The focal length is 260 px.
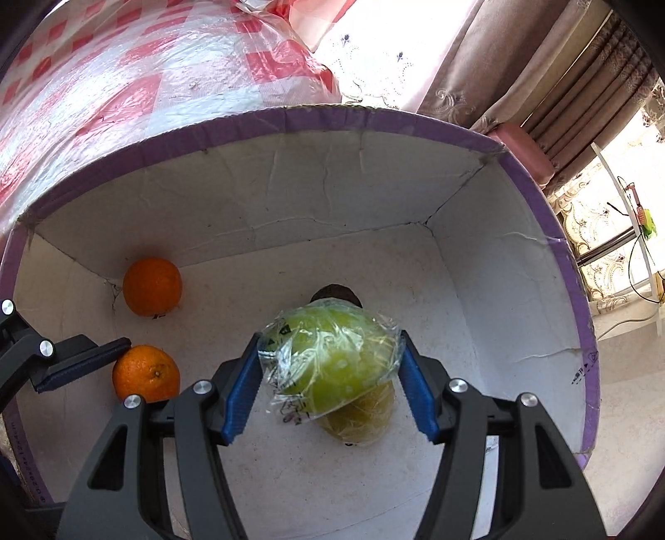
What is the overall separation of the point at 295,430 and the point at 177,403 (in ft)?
0.37

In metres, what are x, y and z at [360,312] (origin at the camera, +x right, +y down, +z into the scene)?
(0.012, 0.016, 0.106)

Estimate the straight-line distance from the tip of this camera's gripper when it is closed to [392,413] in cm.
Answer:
8.9

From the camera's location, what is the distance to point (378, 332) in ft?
0.32

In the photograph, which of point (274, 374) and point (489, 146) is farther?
point (489, 146)

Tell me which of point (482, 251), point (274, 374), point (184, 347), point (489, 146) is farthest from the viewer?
point (482, 251)

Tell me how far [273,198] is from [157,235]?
0.248 feet

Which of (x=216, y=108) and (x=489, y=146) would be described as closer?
(x=216, y=108)

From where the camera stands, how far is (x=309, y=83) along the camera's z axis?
0.11m

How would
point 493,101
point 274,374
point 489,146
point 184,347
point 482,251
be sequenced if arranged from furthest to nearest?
point 493,101, point 482,251, point 184,347, point 489,146, point 274,374

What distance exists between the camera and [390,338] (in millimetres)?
97

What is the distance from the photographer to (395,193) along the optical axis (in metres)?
0.17

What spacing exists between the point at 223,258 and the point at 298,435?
0.455 feet

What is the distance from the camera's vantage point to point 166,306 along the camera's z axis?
0.14 meters

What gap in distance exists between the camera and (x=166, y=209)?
0.371 ft

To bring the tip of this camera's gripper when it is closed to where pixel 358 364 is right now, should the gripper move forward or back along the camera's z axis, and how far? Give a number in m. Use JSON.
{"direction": "back", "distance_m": 0.043}

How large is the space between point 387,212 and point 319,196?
6.5cm

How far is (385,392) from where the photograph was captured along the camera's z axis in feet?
0.50

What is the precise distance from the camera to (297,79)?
10.6 centimetres

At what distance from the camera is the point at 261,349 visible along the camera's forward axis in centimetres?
9.8

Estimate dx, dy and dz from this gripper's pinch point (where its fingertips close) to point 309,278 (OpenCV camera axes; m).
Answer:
(-0.017, -0.033, 0.061)

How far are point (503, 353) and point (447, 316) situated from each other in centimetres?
6.1

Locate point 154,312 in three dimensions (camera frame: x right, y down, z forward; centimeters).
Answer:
(-11.2, 2.4, 13.3)

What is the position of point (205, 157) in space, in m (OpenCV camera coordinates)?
(-0.056, -0.052, 0.096)

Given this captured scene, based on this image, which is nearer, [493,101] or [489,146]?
[489,146]

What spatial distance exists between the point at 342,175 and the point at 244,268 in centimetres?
9.7

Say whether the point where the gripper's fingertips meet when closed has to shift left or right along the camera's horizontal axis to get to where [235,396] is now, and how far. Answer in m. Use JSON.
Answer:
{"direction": "left", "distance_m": 0.033}
